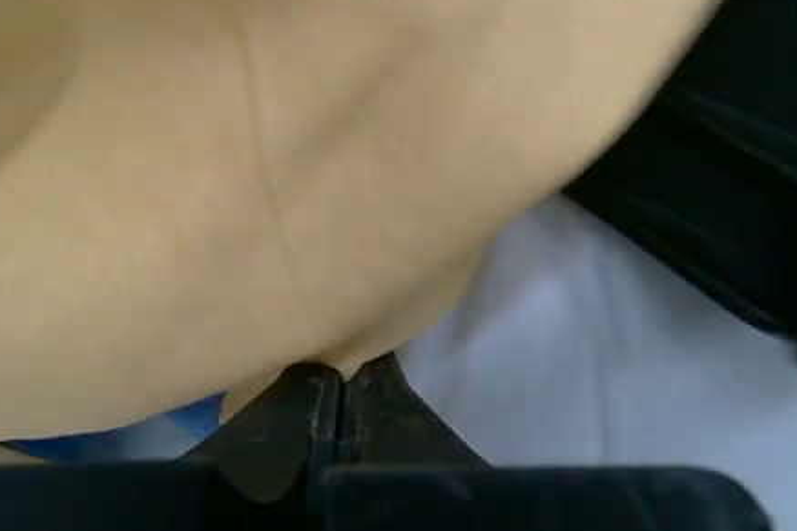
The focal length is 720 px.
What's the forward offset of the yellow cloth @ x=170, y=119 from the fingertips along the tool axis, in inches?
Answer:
0.3 inches
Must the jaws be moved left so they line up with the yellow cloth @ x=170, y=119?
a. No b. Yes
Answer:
b
